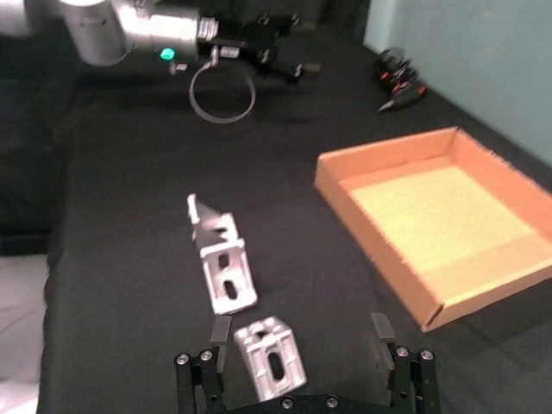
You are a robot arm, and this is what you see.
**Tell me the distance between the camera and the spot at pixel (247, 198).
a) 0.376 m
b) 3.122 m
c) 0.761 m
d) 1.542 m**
a) 0.376 m

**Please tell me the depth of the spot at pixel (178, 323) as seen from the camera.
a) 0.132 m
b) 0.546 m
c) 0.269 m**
c) 0.269 m

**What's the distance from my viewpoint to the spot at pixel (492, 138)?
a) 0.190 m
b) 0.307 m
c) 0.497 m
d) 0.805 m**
c) 0.497 m

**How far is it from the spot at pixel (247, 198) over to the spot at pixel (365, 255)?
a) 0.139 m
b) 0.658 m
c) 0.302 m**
a) 0.139 m

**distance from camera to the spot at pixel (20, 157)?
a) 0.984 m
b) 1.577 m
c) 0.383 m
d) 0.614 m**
a) 0.984 m

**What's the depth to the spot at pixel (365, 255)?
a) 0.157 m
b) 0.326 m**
b) 0.326 m

